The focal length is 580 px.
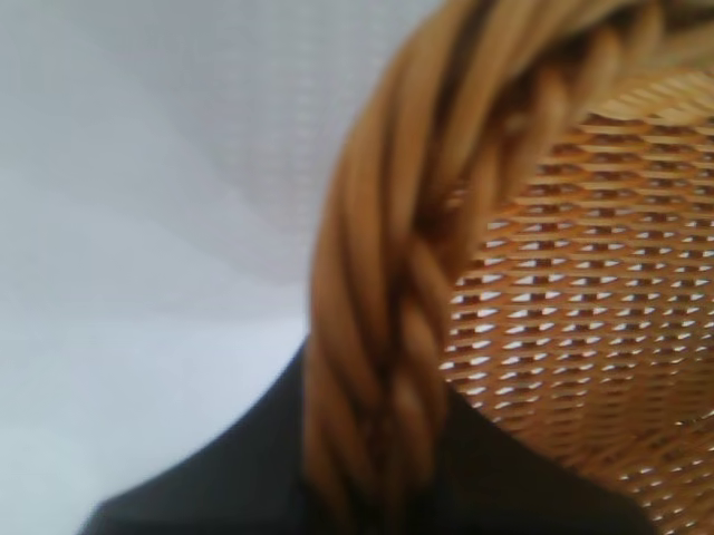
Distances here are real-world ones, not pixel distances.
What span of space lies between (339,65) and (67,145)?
0.296 ft

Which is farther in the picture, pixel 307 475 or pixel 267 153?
pixel 267 153

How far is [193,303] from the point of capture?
0.688ft

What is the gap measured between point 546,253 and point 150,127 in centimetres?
12.6

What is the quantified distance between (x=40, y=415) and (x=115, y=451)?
0.103ft

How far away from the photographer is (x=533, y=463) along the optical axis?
0.230 feet

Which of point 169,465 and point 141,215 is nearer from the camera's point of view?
point 141,215

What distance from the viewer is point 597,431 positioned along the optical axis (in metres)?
0.18

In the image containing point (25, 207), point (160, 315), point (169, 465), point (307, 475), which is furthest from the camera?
point (169, 465)

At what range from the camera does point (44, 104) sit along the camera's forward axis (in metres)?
0.17

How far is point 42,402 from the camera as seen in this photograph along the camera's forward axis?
0.20 meters

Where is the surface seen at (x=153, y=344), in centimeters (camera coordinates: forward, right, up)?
(21.0, -7.6, -3.4)

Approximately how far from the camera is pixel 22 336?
0.19 m

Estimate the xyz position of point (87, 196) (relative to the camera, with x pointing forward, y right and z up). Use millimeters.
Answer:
(184, -88, 18)

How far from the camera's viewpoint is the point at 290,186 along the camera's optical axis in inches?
8.14

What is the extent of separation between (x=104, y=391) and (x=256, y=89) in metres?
0.12

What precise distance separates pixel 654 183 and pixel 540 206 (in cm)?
3.2

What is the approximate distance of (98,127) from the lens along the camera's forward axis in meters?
0.18

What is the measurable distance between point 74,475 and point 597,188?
208 mm

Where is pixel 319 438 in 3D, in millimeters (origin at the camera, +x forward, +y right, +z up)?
(81, -6, -26)

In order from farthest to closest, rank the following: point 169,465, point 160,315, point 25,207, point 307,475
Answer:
1. point 169,465
2. point 160,315
3. point 25,207
4. point 307,475

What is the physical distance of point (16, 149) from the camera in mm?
172

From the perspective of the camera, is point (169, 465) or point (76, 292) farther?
point (169, 465)
